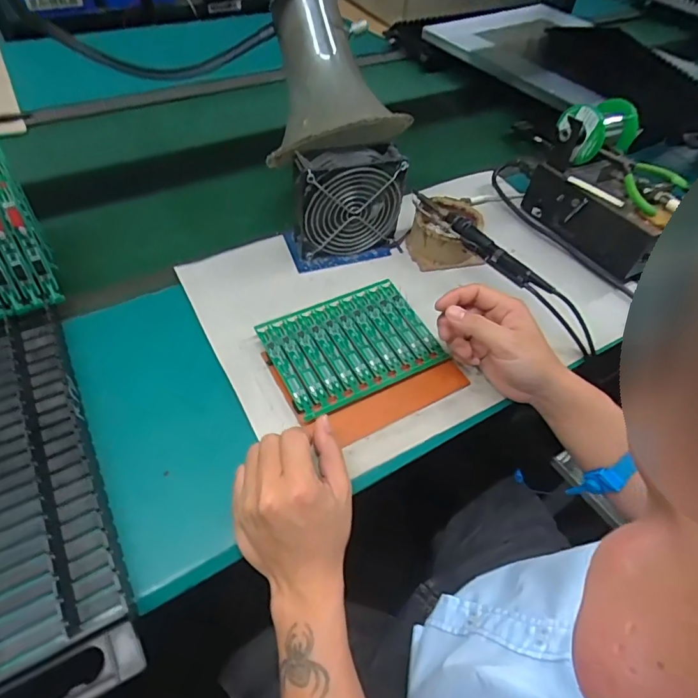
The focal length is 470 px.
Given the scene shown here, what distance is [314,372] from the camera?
1.500 ft

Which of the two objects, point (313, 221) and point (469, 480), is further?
point (469, 480)

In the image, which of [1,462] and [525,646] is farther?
[1,462]

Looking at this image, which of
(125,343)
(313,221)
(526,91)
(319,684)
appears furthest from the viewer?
(526,91)

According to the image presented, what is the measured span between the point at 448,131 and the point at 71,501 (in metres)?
0.791

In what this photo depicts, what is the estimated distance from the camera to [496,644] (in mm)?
349

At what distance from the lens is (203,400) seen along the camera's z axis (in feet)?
1.458

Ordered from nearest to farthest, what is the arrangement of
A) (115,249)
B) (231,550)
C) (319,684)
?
(319,684)
(231,550)
(115,249)

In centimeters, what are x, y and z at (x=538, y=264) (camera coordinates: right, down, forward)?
(24.1, -10.8, 59.8)

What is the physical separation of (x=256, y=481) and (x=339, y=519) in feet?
0.228

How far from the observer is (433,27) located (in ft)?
3.096

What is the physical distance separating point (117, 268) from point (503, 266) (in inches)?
17.77

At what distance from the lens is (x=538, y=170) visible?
613 mm

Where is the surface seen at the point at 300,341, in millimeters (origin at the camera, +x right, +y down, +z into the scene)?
(-49, -8, 479)

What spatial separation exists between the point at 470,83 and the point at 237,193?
54.4cm

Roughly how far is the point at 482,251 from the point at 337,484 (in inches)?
12.16

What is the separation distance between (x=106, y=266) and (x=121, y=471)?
0.276 metres

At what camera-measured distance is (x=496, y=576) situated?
44.8cm

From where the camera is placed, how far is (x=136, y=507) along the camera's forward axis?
0.383 m

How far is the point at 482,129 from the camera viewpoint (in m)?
0.823

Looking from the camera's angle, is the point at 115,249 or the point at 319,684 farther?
the point at 115,249

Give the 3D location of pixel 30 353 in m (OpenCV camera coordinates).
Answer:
(-0.310, 0.004, 0.456)

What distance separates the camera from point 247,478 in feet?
1.186
